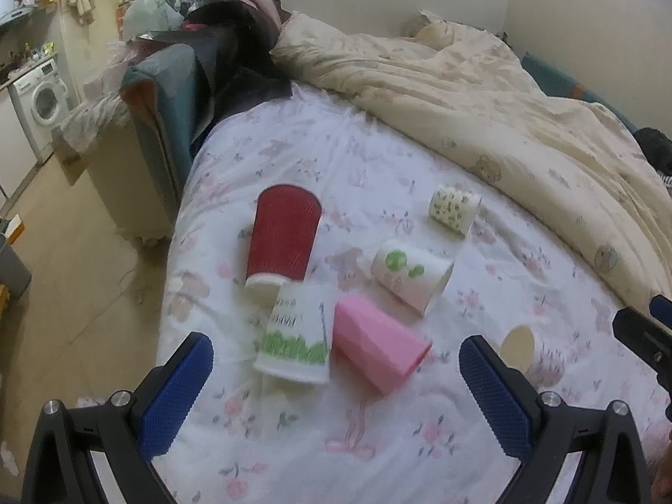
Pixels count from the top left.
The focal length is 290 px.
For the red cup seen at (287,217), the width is 7 centimeters.
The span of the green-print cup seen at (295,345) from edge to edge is 6 centimeters.
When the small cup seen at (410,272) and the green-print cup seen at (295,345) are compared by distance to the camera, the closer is the green-print cup.
